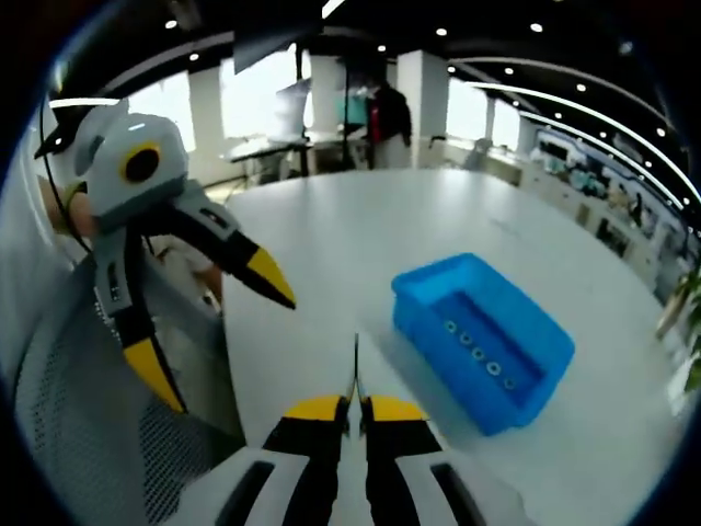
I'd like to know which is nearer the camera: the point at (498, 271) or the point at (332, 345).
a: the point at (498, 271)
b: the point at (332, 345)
b: the point at (332, 345)
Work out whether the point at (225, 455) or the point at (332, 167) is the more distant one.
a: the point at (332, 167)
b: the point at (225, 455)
a: the point at (332, 167)
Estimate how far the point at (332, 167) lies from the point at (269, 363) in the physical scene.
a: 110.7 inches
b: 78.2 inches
a: 110.7 inches
